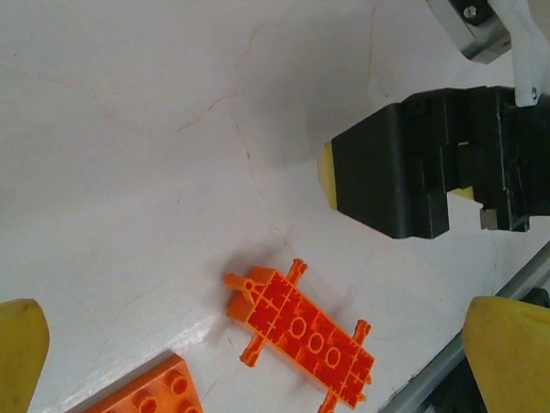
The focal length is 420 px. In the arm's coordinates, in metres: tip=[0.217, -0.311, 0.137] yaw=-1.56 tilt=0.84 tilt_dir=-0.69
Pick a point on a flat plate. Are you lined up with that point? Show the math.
Flat plate: at (146, 399)
Going straight down, the gripper lands at: (100, 277)
Error right in the image: about 0.018 m
Error up in the image: about -0.053 m
Image right, in the arm's axes = (cos(yaw), sin(yaw)) = (cos(-1.56), sin(-1.56)) = (0.011, -1.000)
Image up, in the arm's axes = (-sin(yaw), cos(yaw)) = (1.000, 0.011)
Move = error right * image right + error up * image up = 0.018 * (0.011, -1.000) + (-0.053) * (1.000, 0.011) = (-0.053, -0.019) m
Goal = tip + move = (0.217, -0.311) + (-0.053, -0.019) = (0.164, -0.330) m
Length of the move = sqrt((-0.053)^2 + (-0.019)^2) = 0.056 m
Lined up (within 0.02 m)? 0.056 >= 0.02, so no
